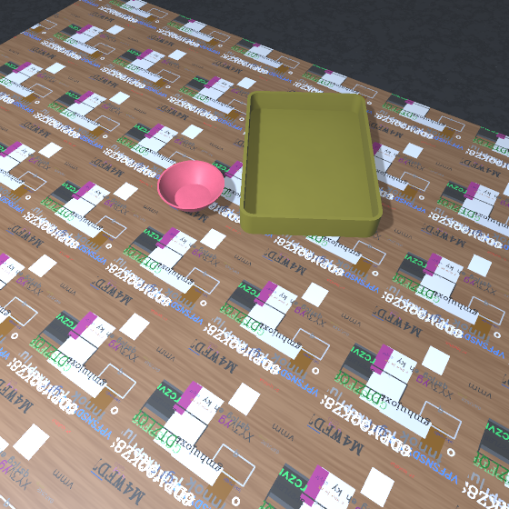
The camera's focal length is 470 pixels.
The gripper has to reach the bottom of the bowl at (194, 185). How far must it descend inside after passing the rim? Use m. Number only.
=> 0.03
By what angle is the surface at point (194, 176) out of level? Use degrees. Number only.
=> 52
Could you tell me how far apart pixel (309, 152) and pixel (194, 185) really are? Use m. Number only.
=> 0.18
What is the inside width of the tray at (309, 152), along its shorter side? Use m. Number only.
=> 0.17
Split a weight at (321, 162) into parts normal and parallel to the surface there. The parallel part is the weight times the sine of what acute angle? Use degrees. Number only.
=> 0
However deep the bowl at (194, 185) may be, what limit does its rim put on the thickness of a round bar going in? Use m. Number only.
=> 0.09
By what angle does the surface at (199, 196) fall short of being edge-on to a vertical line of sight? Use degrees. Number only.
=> 90
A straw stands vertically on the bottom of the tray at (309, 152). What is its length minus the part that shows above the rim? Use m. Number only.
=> 0.03
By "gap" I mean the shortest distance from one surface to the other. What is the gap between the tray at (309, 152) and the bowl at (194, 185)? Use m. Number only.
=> 0.02
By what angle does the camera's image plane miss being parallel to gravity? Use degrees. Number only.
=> 54
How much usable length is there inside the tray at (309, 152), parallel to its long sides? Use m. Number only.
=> 0.25
